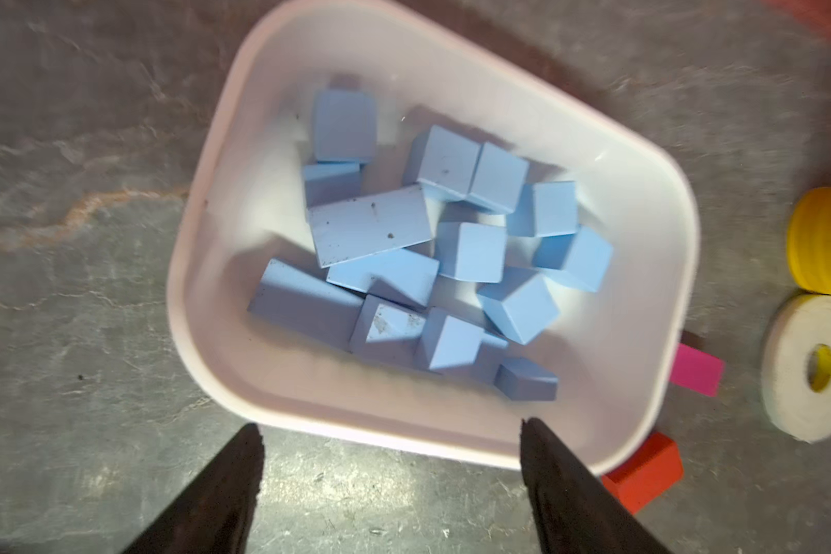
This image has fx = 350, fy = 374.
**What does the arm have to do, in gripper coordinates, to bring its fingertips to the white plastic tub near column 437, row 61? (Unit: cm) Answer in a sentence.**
It's 2.1 cm right, 8.4 cm up and 11.5 cm forward in the gripper's frame.

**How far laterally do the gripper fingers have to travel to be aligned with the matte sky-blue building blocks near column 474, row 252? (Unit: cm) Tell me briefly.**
Should be 4.5 cm right.

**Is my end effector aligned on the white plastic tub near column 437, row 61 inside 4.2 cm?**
No

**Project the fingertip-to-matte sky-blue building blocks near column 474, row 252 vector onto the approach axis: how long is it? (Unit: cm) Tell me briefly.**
That'd be 10.6 cm.

